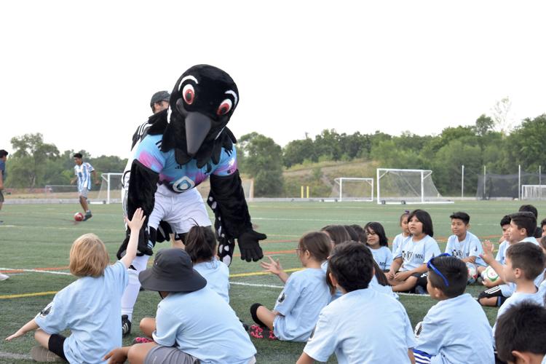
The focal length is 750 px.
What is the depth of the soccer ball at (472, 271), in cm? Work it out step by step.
Edge pixels: (469, 262), (472, 283)
Real span ≈ 24.8 cm
Span in pixels = √((472 − 469)² + (283 − 262)²) = 21 px
Distance = focal length × real span ÷ span in pixels = 750 × 24.8 ÷ 21 = 885.7 cm
